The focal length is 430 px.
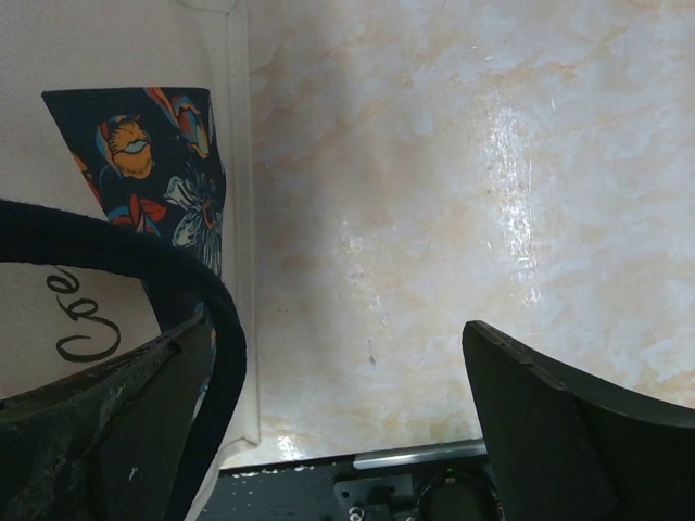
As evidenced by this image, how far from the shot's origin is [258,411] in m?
0.359

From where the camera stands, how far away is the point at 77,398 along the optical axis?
7.7cm

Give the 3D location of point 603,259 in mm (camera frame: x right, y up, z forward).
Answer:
(167, 3, 275)

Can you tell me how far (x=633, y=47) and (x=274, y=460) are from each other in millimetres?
396

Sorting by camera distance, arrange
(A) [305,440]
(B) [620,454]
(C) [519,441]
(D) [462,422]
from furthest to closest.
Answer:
(A) [305,440] > (D) [462,422] > (C) [519,441] > (B) [620,454]

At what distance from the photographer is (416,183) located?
277mm

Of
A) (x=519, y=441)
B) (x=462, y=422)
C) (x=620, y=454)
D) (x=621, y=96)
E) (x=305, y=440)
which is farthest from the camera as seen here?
(x=305, y=440)

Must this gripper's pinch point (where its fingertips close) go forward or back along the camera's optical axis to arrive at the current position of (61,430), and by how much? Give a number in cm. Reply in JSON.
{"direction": "back", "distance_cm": 8.0}

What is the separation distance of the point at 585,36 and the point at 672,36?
0.145 feet

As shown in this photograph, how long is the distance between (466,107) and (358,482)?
30.7 cm

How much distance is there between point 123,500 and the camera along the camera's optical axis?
0.294 ft

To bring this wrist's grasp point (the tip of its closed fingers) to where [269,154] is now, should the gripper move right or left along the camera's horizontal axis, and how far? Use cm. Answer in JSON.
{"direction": "left", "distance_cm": 4.8}

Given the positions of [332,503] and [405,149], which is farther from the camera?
[332,503]

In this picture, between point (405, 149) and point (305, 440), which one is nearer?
point (405, 149)

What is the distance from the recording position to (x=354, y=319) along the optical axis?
317 mm

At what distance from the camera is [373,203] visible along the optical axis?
285 millimetres

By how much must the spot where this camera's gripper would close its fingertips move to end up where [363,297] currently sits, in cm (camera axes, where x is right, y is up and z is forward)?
(1.5, -0.4, 16.0)

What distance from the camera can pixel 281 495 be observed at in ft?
1.260

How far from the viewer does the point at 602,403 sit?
76mm

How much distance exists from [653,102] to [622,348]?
0.529 feet

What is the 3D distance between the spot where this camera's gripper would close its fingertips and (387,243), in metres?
0.151

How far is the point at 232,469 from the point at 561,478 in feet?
1.200

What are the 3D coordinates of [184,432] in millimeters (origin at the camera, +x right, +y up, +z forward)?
(-48, -49, 124)

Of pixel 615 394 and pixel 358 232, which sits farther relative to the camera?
pixel 358 232

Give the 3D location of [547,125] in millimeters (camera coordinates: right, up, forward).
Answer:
(120, 83, 254)

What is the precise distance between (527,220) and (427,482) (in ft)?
0.712

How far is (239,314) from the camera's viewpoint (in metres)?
0.329
